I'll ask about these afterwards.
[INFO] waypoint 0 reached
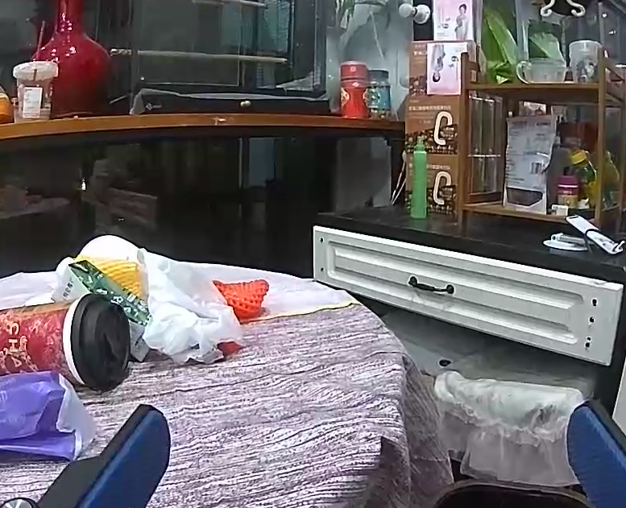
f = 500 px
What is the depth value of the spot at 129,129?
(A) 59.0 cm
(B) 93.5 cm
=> B
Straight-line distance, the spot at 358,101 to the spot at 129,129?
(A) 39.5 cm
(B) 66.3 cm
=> B
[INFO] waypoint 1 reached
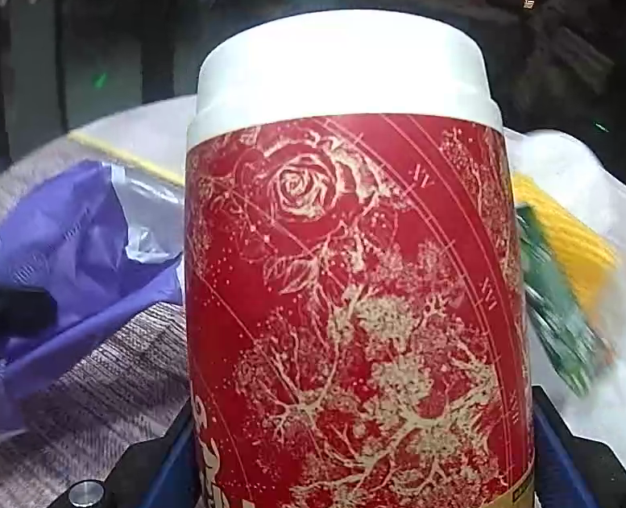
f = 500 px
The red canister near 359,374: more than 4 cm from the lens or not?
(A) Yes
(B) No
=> A
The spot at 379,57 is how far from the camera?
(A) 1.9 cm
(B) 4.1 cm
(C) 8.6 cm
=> C
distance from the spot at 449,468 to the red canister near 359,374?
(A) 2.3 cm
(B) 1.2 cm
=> A
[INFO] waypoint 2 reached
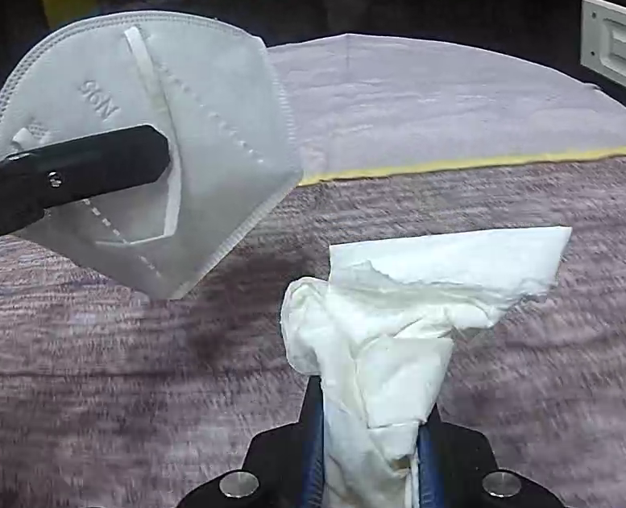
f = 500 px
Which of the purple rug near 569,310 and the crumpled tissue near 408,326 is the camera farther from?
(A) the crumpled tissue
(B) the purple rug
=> B
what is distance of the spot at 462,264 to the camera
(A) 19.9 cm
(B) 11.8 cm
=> B
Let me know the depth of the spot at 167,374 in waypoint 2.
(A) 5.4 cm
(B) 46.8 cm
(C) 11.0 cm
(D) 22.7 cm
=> D
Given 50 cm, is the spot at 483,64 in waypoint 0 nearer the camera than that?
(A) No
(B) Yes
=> A
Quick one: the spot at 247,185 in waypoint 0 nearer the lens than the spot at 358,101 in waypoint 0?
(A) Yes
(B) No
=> B
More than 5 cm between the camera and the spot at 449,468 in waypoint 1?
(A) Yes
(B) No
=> A
